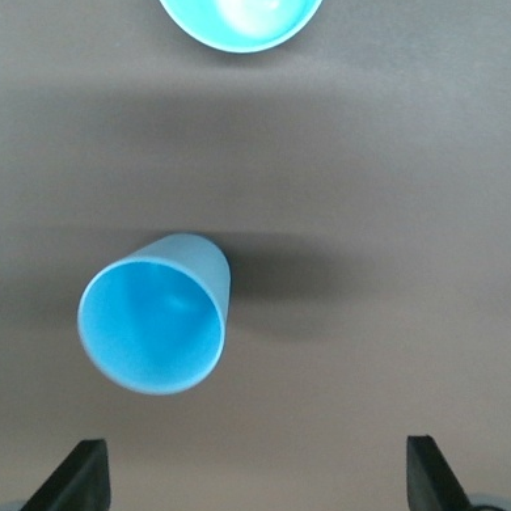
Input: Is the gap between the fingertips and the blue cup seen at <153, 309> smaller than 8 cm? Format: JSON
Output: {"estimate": false}
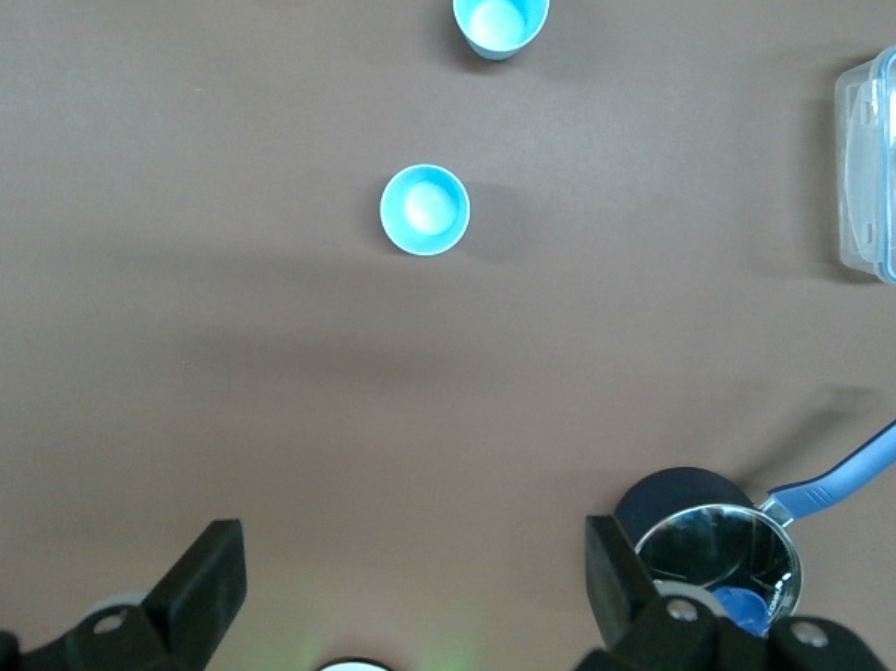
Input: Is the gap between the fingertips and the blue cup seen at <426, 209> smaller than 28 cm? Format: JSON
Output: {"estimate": false}
